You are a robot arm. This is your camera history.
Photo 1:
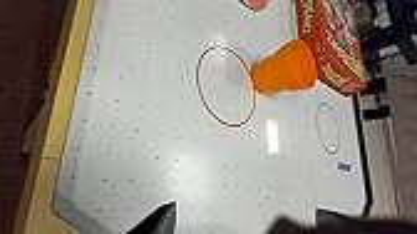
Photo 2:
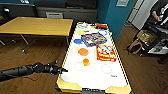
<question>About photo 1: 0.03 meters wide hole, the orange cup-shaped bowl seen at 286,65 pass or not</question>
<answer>No</answer>
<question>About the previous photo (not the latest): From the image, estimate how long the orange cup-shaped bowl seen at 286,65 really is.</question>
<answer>Approximately 0.098 meters</answer>
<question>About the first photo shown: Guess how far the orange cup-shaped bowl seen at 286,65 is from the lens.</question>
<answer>Approximately 0.327 meters</answer>
